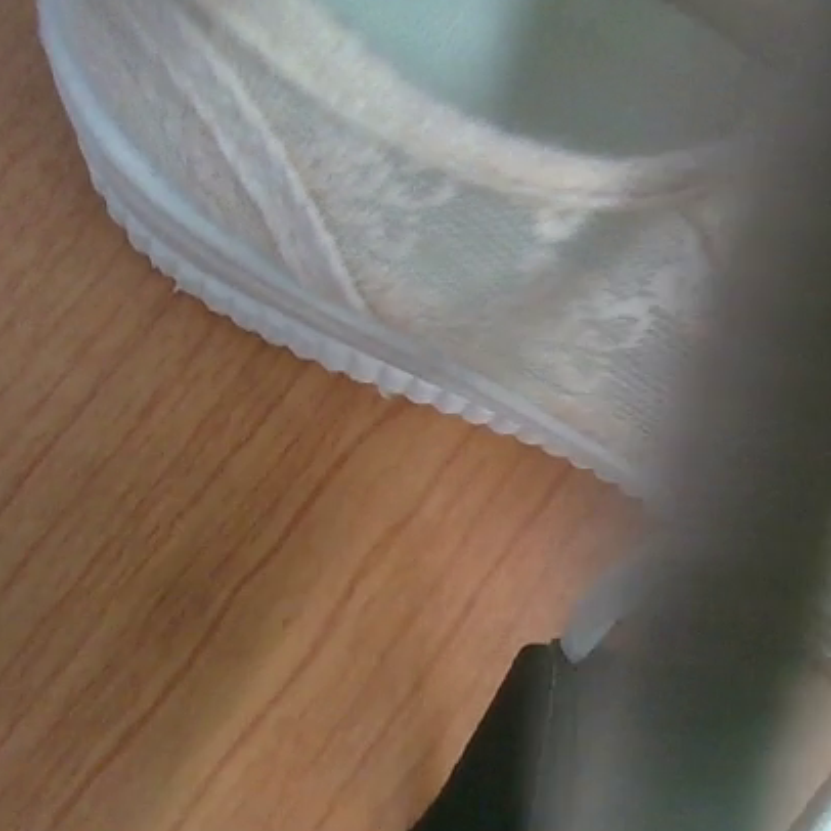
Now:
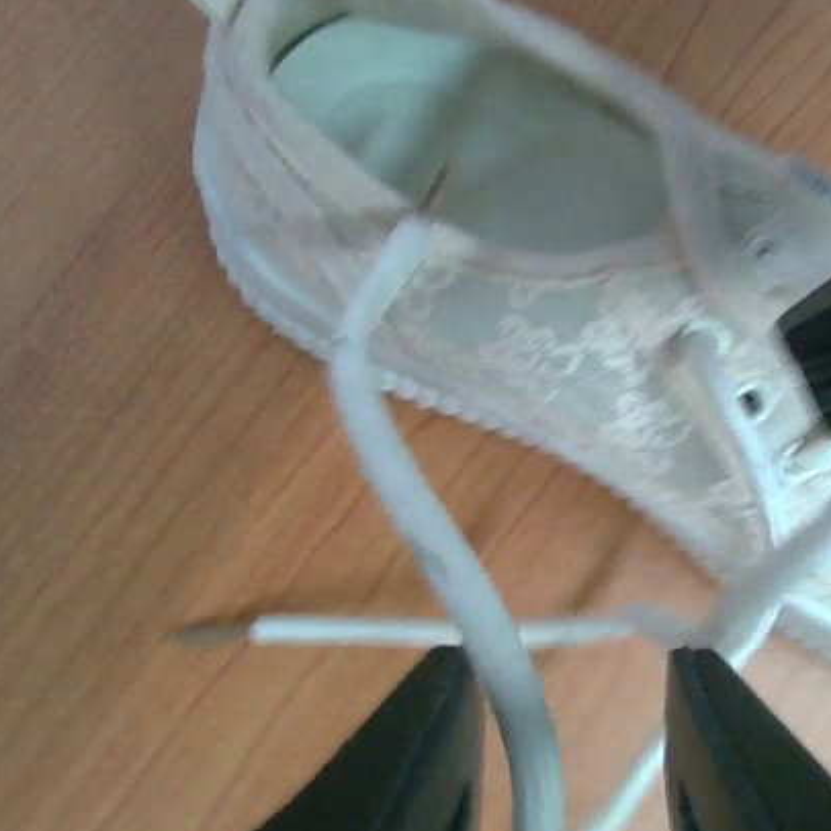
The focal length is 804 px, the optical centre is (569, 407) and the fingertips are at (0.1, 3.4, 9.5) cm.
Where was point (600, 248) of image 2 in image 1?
[688, 149]
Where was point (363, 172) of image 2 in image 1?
[314, 13]
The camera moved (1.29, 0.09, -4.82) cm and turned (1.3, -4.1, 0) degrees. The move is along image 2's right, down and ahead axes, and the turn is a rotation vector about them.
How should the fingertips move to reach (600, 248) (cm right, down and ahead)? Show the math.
Same point in image 1: (688, 149)
Lens distortion: small
With the camera's turn undone = (688, 149) rotated by (-1.3, 4.1, 0) degrees = (746, 166)
Disparity in x = 746 − 600 = 146 px
Pixels from centre = 746 − 569 = 177 px
Depth = (focal length × move right − pixels from centre × move ahead) ÷ disparity = (804 × 1.29 − 177 × (-4.82)) ÷ 146 = (1037.16 − (-853.14)) ÷ 146 = 1890.3 ÷ 146 = 12.9 cm
Right of the camera = (x − centre x) × depth ÷ focal length = (600 − 569) × 12.9 ÷ 804 = 0.5 cm
Down from the camera = (y − centre y) × depth ÷ focal length = (248 − 407) × 12.9 ÷ 804 = -2.6 cm
From the fingertips = (right, down, depth) − fingertips = (0.5, -2.6, 12.9) − (0.1, 3.4, 9.5) = (0.4, -6.0, 3.4) cm
Between the fingers? no
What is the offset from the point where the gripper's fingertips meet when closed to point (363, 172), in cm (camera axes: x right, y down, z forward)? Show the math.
Same point in image 1: (314, 13)
Lens distortion: small
With the camera's turn undone = (314, 13) rotated by (-1.3, 4.1, 0) degrees = (378, 43)
Disparity in y = 43 − 172 = -129 px
Pixels from centre = 43 − 407 = -364 px
Depth = (focal length × move down − pixels from centre × move ahead) ÷ disparity = (804 × 0.09 − (-364) × (-4.82)) ÷ (-129) = (72.36 − 1754.48) ÷ (-129) = -1682.12 ÷ (-129) = 13.0 cm
Right of the camera = (x − centre x) × depth ÷ focal length = (363 − 569) × 13.0 ÷ 804 = -3.3 cm
Down from the camera = (y − centre y) × depth ÷ focal length = (172 − 407) × 13.0 ÷ 804 = -3.8 cm
From the fingertips = (right, down, depth) − fingertips = (-3.3, -3.8, 13.0) − (0.1, 3.4, 9.5) = (-3.4, -7.2, 3.5) cm
Between the fingers? no
